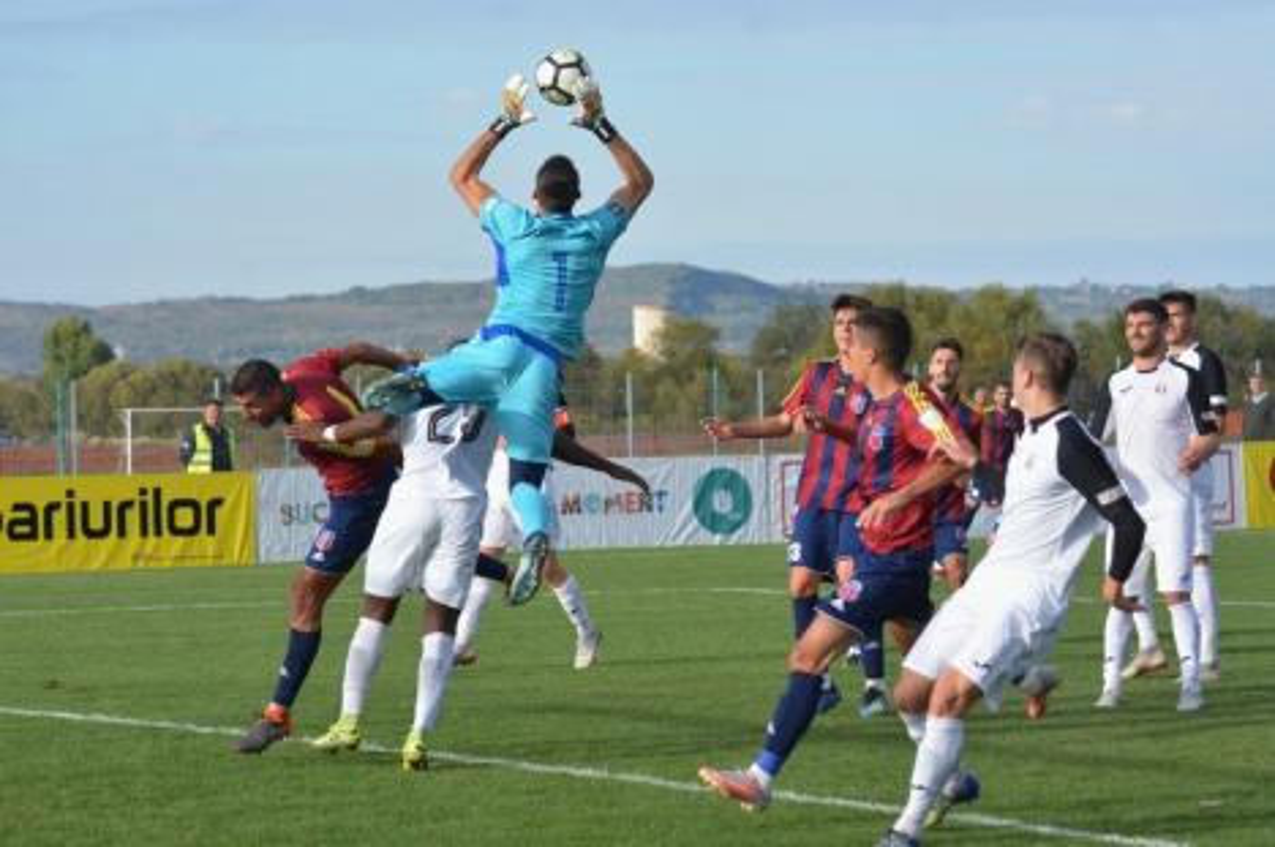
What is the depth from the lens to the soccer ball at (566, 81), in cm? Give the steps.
Edge pixels: (565, 48), (565, 107)
Physical size parallel to the image plane ≈ 29.4 cm
Size in pixels = 107 − 48 = 59 px
Focal length ≈ 2630 px
Distance from the camera = focal length × physical size ÷ size in pixels = 2630 × 29.4 ÷ 59 = 1310.5 cm
